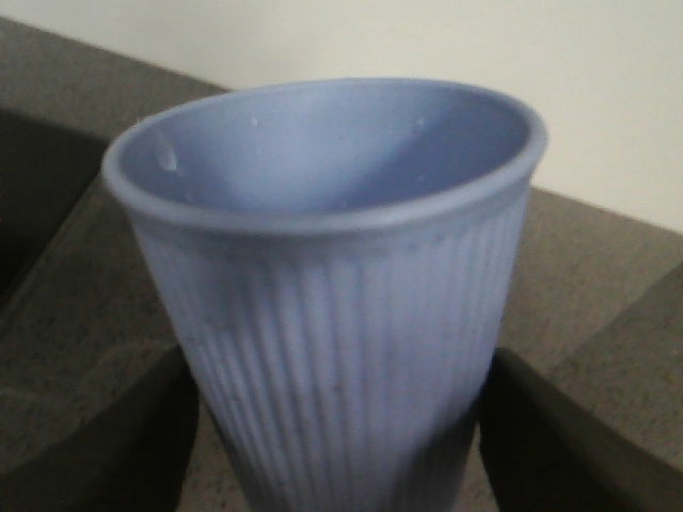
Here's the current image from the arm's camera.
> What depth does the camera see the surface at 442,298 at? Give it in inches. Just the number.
2.8
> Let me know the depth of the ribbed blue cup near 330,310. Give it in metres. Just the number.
0.068
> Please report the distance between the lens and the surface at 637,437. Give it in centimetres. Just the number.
29.9
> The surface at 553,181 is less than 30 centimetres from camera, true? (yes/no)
no
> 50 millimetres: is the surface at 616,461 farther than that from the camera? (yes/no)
yes
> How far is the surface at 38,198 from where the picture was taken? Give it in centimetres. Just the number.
26.7
